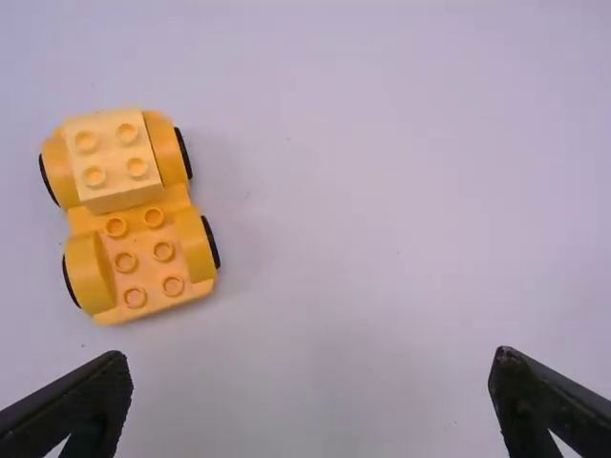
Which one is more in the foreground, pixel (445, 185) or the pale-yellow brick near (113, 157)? The pale-yellow brick near (113, 157), it seems.
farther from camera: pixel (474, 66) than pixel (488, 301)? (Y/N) Y
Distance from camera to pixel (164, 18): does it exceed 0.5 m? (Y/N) N
